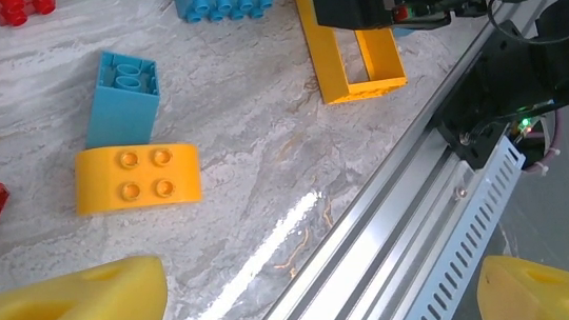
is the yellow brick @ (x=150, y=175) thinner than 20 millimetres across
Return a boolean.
false
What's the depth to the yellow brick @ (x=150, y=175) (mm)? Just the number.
209
